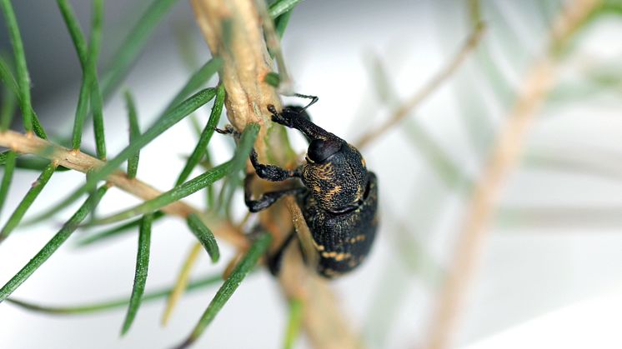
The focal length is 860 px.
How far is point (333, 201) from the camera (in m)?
0.066
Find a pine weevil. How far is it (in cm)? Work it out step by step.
Location: (324, 195)
Opposite edges: (288, 107), (353, 268)
Span in the image = sqrt((353 - 288)**2 + (268 - 107)**2) = 174 px
True span ~ 1.3 cm
Distance from the camera = focal length * true span / span in the image = 860 * 1.3 / 174 = 6.4 cm
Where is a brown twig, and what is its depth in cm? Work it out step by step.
Location: (424, 89)
Opposite edges: (358, 147), (484, 31)
Span in the image = sqrt((484 - 358)**2 + (147 - 31)**2) = 171 px
True span ~ 1.1 cm
Distance from the camera = focal length * true span / span in the image = 860 * 1.1 / 171 = 5.5 cm
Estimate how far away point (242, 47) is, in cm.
4.4
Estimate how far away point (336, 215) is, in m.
0.068
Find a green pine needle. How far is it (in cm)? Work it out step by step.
Location: (112, 302)
Opposite edges: (7, 301), (222, 279)
Span in the image = sqrt((222 - 7)**2 + (301 - 279)**2) = 216 px
True span ~ 1.3 cm
Distance from the camera = focal length * true span / span in the image = 860 * 1.3 / 216 = 5.2 cm
